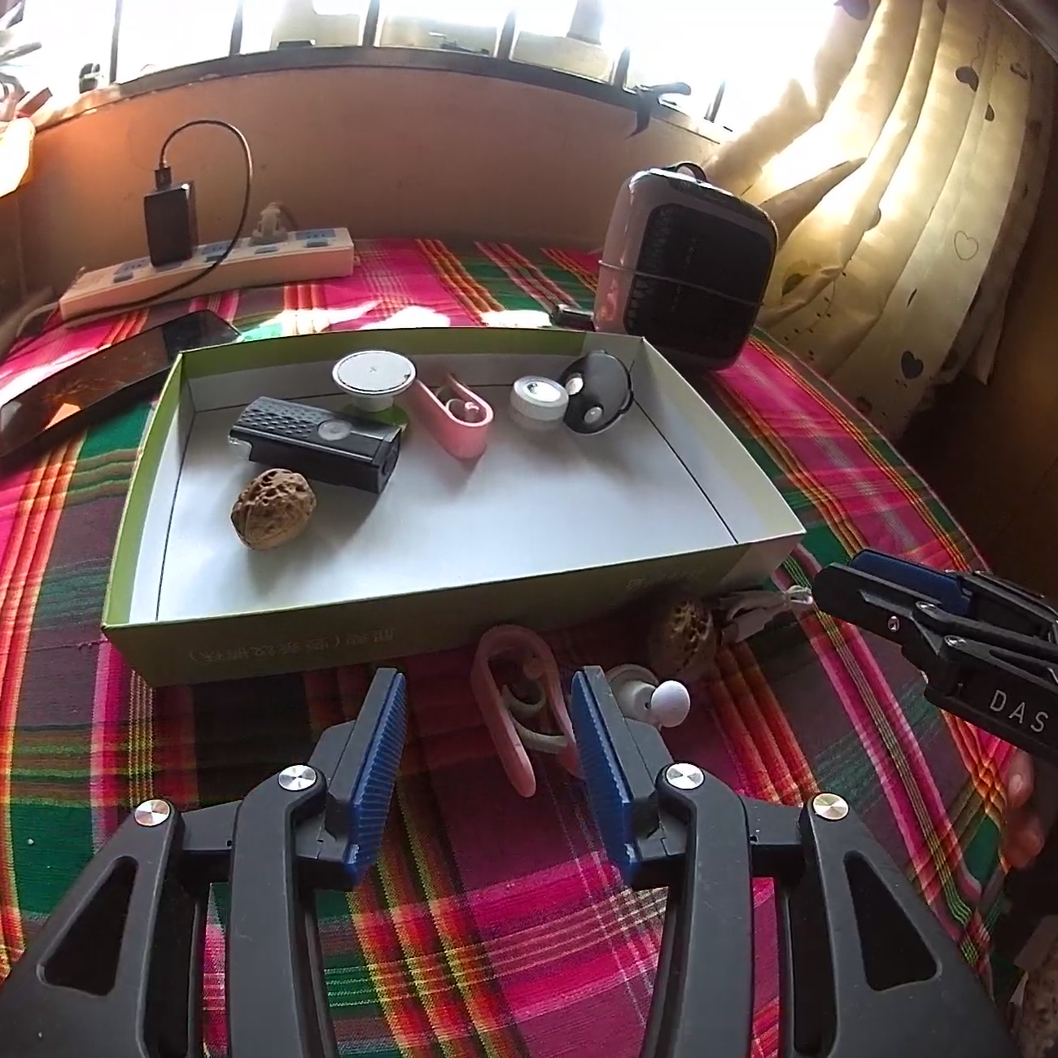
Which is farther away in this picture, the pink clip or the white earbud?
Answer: The pink clip.
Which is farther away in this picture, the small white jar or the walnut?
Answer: The small white jar.
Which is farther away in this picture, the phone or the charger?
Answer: The charger.
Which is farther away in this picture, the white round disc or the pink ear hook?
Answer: The white round disc.
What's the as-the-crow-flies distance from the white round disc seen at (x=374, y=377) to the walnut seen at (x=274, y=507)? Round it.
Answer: 0.07 m.
